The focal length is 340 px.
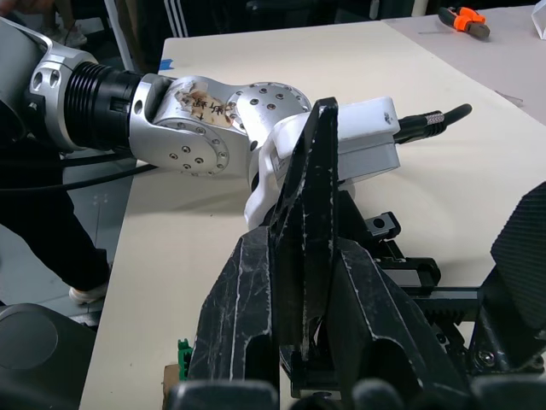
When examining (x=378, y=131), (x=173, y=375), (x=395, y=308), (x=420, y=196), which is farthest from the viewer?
(x=420, y=196)

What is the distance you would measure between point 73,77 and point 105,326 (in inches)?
5.92

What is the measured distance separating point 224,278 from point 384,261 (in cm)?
7.9

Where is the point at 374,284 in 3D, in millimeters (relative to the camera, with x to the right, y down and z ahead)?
(21, 16, 69)

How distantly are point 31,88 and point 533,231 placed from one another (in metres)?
0.254

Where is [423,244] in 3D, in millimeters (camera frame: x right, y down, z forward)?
(97, 25, 215)

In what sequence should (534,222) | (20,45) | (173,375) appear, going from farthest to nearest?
(20,45)
(173,375)
(534,222)

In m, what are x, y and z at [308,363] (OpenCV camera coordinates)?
(0.010, 0.045, 0.095)

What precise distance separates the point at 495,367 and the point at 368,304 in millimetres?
70

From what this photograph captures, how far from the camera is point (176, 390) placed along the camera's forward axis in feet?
0.164

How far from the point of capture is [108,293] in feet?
0.657

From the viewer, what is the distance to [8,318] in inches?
11.79

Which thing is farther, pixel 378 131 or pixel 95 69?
pixel 95 69

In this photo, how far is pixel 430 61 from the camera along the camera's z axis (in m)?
0.451

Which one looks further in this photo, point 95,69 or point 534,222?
point 95,69

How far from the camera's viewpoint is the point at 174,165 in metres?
0.224

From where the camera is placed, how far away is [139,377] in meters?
0.164

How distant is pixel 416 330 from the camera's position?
0.061 meters

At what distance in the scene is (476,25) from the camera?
0.516 meters

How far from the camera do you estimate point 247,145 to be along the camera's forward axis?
20.5 cm

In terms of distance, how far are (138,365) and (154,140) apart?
0.130 m

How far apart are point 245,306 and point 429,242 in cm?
18.7

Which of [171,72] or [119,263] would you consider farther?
[171,72]
